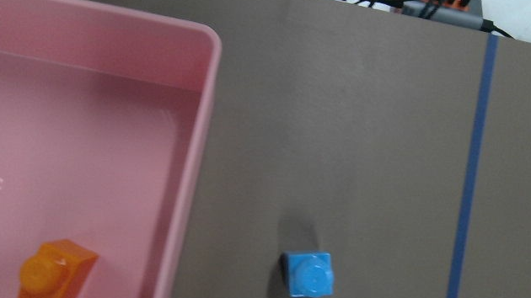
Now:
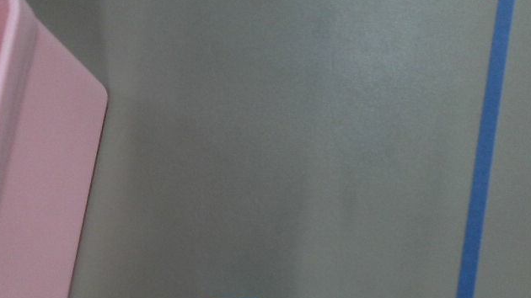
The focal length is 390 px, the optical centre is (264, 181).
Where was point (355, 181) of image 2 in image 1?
[387, 169]
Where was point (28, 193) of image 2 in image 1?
[197, 165]
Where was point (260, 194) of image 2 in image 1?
[322, 177]
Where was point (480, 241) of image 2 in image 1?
[468, 211]
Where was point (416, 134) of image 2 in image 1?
[428, 138]
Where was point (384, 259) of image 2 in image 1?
[406, 223]
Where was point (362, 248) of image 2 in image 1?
[391, 215]
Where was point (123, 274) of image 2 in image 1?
[223, 231]
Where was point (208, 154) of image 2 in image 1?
[285, 147]
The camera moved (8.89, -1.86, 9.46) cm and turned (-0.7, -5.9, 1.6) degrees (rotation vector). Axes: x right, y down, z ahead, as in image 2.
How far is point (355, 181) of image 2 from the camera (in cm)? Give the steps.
Same point in image 1: (387, 169)
Lens distortion: small
Without the rotation = (387, 169) rotated by (0.7, 5.9, -1.6) degrees = (432, 160)
Shift in x = 432 − 355 = 77 px
Pixels from centre = 432 − 264 = 168 px
Depth = (focal length × move right − pixels from centre × move ahead) / shift = (390 × 8.89 − 168 × 9.46) / 77 = (3467.1 − 1589.28) / 77 = 1877.82 / 77 = 24.4 cm
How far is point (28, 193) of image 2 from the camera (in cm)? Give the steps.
Same point in image 1: (197, 165)
Lens distortion: small
Without the rotation = (197, 165) rotated by (0.7, 5.9, -1.6) degrees = (237, 162)
Shift in x = 237 − 28 = 209 px
Pixels from centre = 237 − 264 = -27 px
Depth = (focal length × move right − pixels from centre × move ahead) / shift = (390 × 8.89 − (-27) × 9.46) / 209 = (3467.1 − (-255.42)) / 209 = 3722.52 / 209 = 17.8 cm
